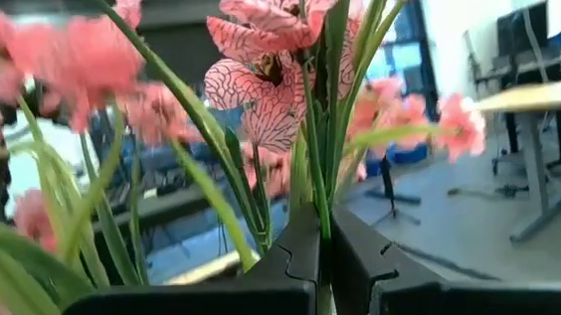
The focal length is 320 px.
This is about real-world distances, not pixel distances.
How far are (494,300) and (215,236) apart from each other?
138.40 inches

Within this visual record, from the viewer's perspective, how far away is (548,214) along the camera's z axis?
83.42 inches

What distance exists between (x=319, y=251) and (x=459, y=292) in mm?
40

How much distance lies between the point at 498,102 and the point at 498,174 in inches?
52.54

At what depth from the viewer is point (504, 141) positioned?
12.317 ft

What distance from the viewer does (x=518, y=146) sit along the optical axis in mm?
3315

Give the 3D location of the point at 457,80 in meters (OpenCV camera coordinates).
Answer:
(2.474, -1.074, 4.409)

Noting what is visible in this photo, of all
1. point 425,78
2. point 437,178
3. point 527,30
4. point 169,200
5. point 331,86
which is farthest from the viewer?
point 425,78

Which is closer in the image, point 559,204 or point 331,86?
point 331,86

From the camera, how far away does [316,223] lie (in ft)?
0.286

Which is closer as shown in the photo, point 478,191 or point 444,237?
point 444,237

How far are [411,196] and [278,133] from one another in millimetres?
3366

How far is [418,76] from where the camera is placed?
4692mm

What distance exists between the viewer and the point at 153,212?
936 millimetres

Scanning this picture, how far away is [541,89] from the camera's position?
7.148 ft

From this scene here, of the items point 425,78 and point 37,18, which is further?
point 425,78

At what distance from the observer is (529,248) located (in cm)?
186.4

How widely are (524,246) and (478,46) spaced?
314.6 cm

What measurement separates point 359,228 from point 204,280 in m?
0.679

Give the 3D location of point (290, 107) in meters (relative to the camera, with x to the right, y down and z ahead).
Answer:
(0.004, -0.016, 0.107)

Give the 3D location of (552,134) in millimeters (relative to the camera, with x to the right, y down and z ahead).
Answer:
(2400, -203, 2717)

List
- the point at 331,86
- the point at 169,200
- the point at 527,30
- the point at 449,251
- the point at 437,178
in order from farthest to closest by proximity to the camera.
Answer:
the point at 437,178, the point at 527,30, the point at 449,251, the point at 169,200, the point at 331,86

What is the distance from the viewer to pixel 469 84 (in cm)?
427.6
